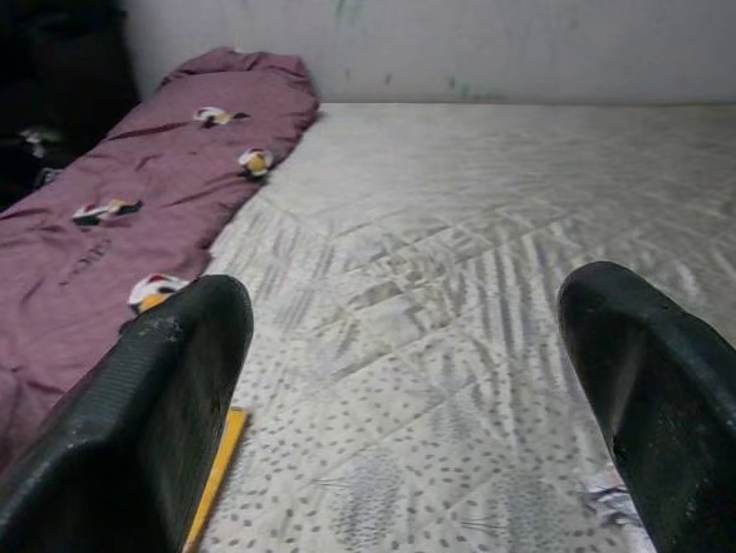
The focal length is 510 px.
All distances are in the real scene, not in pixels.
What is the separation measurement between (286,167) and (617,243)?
682 mm

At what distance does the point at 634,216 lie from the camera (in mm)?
887

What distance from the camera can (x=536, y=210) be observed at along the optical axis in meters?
0.917

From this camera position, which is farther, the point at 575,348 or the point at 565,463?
the point at 565,463

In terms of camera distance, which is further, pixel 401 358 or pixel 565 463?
pixel 401 358

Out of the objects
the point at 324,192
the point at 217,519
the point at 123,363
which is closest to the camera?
the point at 123,363

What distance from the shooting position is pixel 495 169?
1073mm

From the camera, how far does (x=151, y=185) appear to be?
1.020 meters

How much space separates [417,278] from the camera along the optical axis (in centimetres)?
75.9

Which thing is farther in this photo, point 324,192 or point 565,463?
point 324,192

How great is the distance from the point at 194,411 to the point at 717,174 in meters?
1.218

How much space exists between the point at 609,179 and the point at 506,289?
46.2 cm

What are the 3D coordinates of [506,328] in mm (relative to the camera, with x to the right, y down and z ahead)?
(179, 68, 657)

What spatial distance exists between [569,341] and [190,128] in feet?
4.252

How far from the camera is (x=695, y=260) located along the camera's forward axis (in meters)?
0.770

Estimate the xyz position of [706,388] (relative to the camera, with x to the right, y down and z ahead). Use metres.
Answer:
(0.041, 0.014, 0.061)

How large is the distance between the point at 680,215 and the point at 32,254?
1.096 metres

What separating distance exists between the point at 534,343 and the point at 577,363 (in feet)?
1.856

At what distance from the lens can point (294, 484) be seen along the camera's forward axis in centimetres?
49.4

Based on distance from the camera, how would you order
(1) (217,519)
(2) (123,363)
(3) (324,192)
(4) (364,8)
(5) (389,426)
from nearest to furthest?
1. (2) (123,363)
2. (1) (217,519)
3. (5) (389,426)
4. (3) (324,192)
5. (4) (364,8)

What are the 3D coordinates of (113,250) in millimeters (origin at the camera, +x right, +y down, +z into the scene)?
(-402, -40, 816)

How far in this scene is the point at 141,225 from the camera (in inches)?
34.76

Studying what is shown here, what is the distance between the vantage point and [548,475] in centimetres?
48.2
